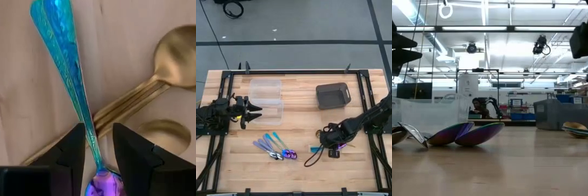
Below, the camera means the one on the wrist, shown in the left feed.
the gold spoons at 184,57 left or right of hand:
right
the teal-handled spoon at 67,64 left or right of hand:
left
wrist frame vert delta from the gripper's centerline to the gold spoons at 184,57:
up by 0.04m
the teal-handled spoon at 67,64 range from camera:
0.12m
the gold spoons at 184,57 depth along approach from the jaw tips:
0.02m
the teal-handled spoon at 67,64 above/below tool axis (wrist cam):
up by 0.04m
